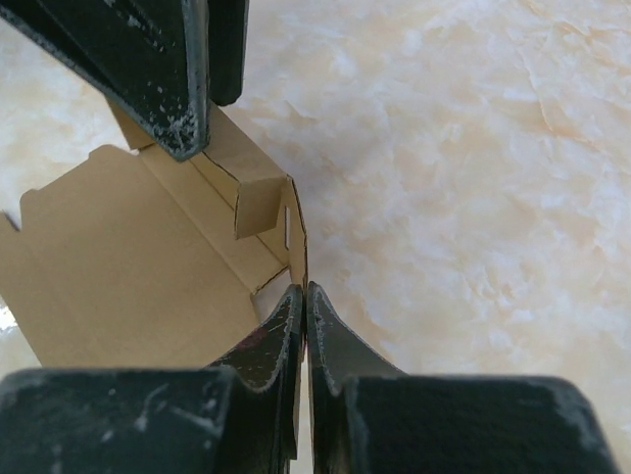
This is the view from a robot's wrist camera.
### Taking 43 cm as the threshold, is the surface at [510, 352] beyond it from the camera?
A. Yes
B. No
B

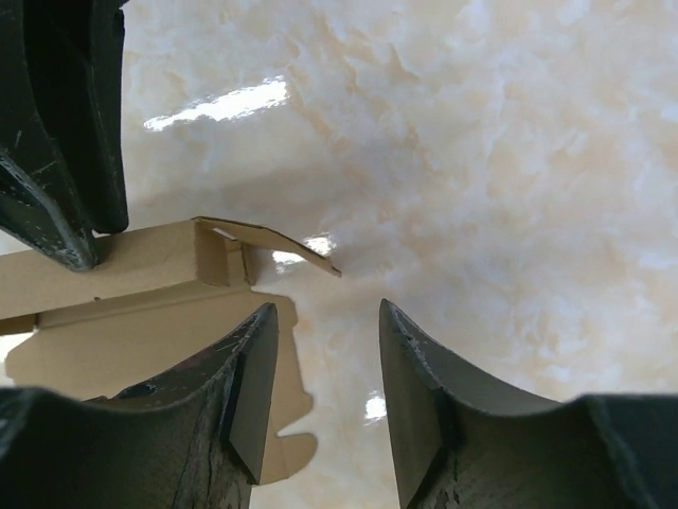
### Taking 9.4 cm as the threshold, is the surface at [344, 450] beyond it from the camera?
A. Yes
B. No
A

